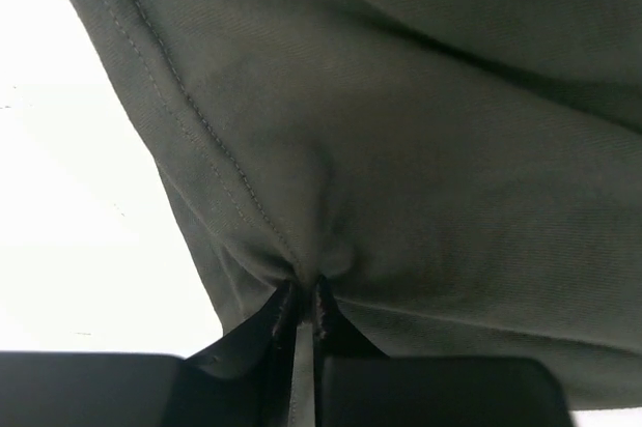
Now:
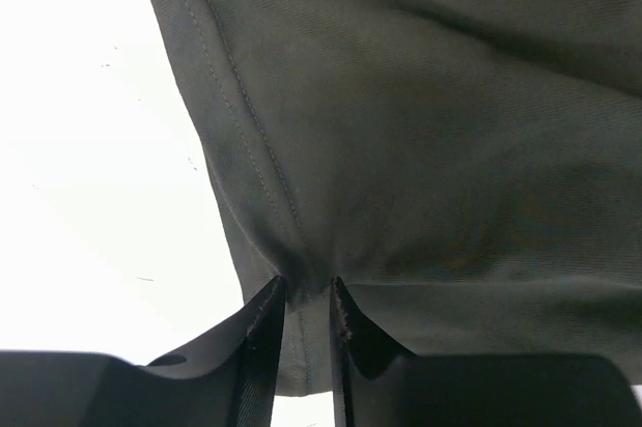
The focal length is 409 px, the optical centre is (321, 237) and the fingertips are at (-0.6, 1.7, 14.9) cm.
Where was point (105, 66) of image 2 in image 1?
[5, 108]
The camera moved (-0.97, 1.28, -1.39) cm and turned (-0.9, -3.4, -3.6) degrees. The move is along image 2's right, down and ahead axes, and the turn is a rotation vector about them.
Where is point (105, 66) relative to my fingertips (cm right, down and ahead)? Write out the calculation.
Same point in image 1: (5, 108)
Lens distortion: small
Without the rotation = (5, 108) rotated by (0.9, 3.4, 3.6) degrees = (49, 88)
Shift in x = 49 - 105 = -56 px
Pixels from centre = 49 - 321 = -272 px
Depth = (focal length * move right - pixels from centre * move ahead) / shift = (409 * (-0.97) - (-272) * (-1.39)) / (-56) = (-396.73 - 378.08) / (-56) = -774.81 / (-56) = 13.8 cm
Right of the camera = (x - centre x) * depth / focal length = (105 - 321) * 13.8 / 409 = -7.3 cm
Down from the camera = (y - centre y) * depth / focal length = (66 - 237) * 13.8 / 409 = -5.8 cm
Offset = (right, down, depth) - fingertips = (-7.3, -5.8, 13.8) - (-0.6, 1.7, 14.9) = (-6.7, -7.5, -1.1) cm
Would closing now pinch that exact spot? no
